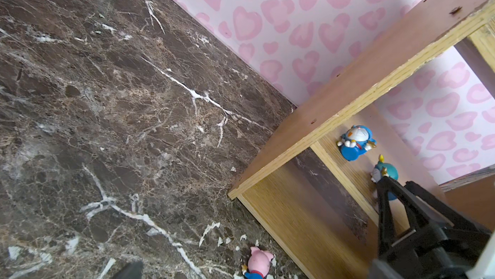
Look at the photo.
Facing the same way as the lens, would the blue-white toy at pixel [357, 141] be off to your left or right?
right

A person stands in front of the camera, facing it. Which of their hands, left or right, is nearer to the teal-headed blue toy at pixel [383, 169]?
left

